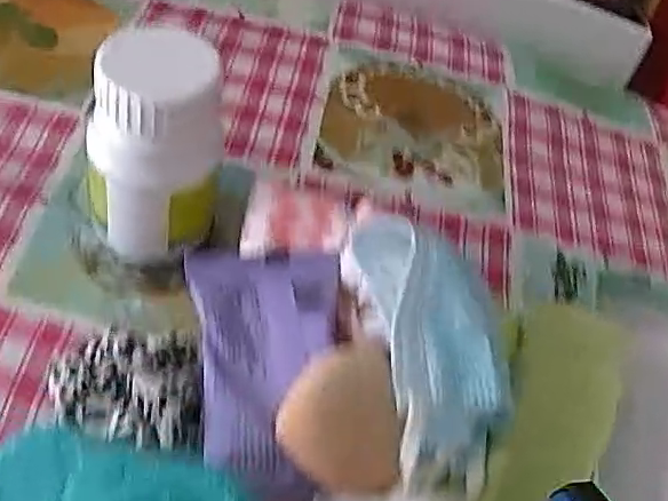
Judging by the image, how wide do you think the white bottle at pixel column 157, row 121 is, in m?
0.054 m
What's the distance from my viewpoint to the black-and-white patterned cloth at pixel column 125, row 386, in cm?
25.1 cm
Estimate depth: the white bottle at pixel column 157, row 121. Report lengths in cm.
24.9 cm
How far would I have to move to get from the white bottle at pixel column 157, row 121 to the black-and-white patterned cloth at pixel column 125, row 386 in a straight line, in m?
0.096 m
